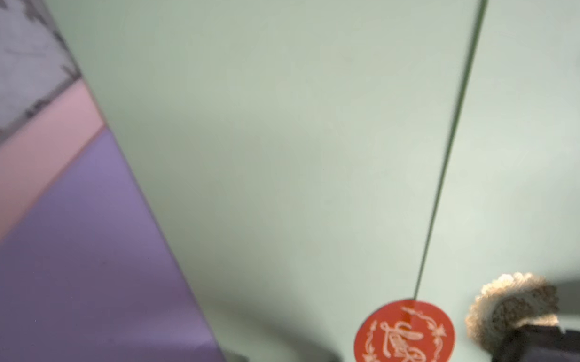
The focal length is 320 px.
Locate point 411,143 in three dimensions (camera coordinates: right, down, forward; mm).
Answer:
(29, -8, 75)

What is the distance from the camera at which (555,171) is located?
0.080 meters

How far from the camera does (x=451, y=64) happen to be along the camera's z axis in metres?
0.072

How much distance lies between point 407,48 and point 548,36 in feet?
0.107

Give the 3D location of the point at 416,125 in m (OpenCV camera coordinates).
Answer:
(0.030, -0.012, 0.074)

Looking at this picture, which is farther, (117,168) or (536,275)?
(536,275)

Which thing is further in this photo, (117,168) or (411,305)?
(411,305)

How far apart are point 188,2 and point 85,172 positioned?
3.7 cm

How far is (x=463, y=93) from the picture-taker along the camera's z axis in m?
0.073

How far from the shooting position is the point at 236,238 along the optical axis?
7.5cm

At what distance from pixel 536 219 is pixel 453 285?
2.7 centimetres

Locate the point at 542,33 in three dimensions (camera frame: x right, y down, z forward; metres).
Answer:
(0.057, -0.031, 0.071)

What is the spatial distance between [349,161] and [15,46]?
6.6 centimetres

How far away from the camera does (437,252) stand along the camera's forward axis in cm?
8.3

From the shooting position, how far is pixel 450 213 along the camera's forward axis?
0.080 m

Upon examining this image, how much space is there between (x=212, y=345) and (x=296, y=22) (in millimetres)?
74

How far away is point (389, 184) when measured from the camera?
0.077 metres

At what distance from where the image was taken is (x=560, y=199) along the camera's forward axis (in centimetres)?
8.2

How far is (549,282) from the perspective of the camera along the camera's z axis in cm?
8.8
